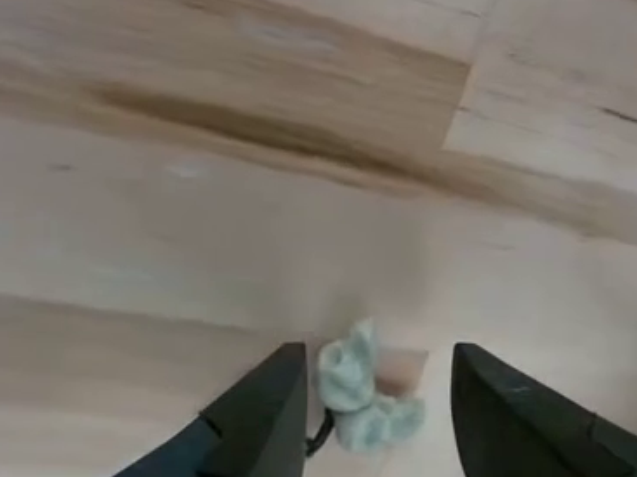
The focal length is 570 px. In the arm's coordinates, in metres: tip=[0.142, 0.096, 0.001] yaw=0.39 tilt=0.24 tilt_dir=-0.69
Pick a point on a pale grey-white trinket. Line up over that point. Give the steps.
Pale grey-white trinket: at (361, 392)
Spot straight below the gripper: (386, 348)
Offset right in the image ≈ -0.006 m
Offset up in the image ≈ -0.006 m
Image right, in the arm's axes = (cos(yaw), sin(yaw)) = (cos(0.39), sin(0.39)) = (0.925, 0.380)
Image up, in the arm's axes = (-sin(yaw), cos(yaw)) = (-0.380, 0.925)
Move = offset right × image right + offset up × image up = -0.006 × (0.925, 0.380) + (-0.006) × (-0.380, 0.925) = (-0.003, -0.008) m
Goal = tip + move = (0.142, 0.096) + (-0.003, -0.008) = (0.139, 0.088) m
Length of the move = √((-0.003)² + (-0.008)²) = 0.009 m
Lined up already (within 0.02 m)? 0.009 < 0.02, so yes
